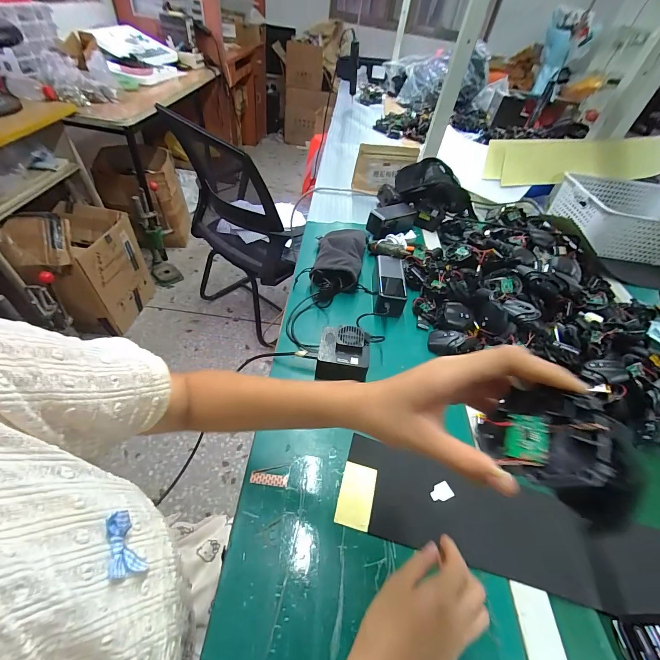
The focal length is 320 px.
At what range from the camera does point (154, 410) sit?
0.264 m

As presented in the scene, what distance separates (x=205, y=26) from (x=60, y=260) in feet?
5.008

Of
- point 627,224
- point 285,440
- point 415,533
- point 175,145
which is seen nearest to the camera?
point 415,533

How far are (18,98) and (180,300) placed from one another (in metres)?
0.837

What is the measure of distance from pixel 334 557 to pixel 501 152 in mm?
1067

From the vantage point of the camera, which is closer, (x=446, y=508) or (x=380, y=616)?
(x=380, y=616)

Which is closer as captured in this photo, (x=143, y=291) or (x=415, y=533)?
(x=415, y=533)

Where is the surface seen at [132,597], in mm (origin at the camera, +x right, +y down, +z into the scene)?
(-115, 156, 185)

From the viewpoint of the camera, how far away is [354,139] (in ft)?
4.495

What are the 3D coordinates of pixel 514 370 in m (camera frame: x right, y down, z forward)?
(0.107, 0.023, 0.184)

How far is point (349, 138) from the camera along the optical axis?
1361 millimetres

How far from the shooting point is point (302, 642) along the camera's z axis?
29.3cm

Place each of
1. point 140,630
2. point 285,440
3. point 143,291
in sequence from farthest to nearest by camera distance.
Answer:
point 143,291 → point 285,440 → point 140,630

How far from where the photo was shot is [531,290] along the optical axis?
575mm

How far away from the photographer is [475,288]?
0.624 metres

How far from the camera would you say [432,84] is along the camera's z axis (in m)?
1.652

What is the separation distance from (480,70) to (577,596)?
2169 millimetres

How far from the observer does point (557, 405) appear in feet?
0.587

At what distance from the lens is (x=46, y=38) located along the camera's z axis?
123.4cm

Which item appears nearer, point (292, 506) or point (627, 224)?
point (292, 506)

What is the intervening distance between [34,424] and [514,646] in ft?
1.467

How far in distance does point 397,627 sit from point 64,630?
0.220 metres

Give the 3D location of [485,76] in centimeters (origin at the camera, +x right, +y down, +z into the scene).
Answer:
(83.5, -136.4, 171.1)
